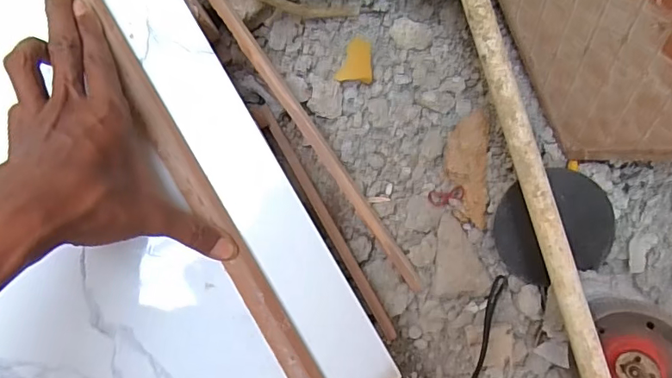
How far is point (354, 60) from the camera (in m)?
0.462
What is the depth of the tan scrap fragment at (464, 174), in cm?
44.7
